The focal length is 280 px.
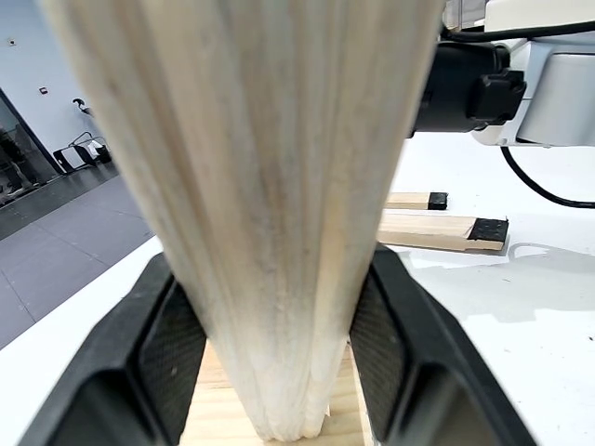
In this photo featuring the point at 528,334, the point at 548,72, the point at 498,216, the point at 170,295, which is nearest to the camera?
the point at 170,295

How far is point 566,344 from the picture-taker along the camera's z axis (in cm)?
18.7

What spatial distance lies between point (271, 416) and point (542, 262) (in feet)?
0.862

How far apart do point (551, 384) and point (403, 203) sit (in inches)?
9.11

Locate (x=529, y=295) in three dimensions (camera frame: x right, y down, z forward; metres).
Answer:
(0.187, 0.049, 0.223)

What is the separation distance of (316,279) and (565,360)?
0.219 meters

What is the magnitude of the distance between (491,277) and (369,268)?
0.787ft

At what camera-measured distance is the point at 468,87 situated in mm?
154

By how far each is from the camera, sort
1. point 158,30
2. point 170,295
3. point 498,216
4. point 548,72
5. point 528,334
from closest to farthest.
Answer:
1. point 158,30
2. point 170,295
3. point 548,72
4. point 528,334
5. point 498,216

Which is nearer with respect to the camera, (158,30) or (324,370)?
(158,30)

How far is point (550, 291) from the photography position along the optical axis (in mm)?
221

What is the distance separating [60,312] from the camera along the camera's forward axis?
0.407m

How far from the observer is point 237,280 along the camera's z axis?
2.43 inches

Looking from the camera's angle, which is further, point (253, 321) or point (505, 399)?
point (253, 321)

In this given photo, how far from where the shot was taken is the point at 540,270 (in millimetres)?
238

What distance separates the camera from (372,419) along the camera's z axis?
6.9cm

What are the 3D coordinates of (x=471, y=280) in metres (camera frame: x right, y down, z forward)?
(0.158, 0.041, 0.251)

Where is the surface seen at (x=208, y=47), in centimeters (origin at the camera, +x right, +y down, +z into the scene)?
(-1.1, -2.4, 3.6)

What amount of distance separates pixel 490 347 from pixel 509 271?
0.270 ft

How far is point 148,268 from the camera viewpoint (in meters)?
0.068

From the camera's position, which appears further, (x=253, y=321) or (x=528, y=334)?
(x=528, y=334)

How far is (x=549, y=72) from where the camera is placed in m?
0.142

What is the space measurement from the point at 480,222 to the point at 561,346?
0.421 ft
